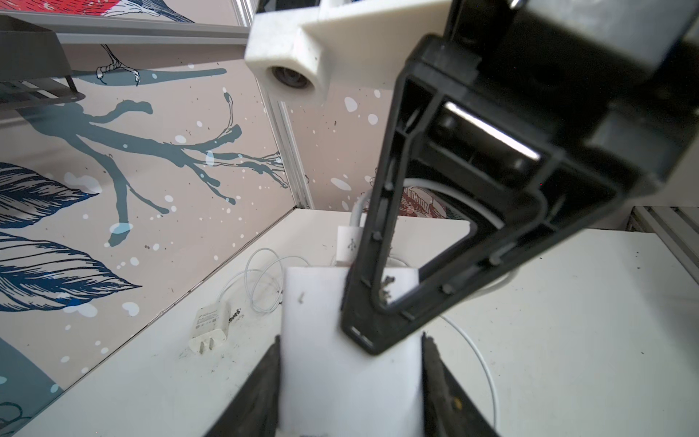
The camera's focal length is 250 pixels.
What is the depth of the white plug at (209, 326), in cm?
37.9
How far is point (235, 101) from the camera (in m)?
0.58
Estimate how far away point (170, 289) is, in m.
0.48
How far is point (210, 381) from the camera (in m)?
0.31
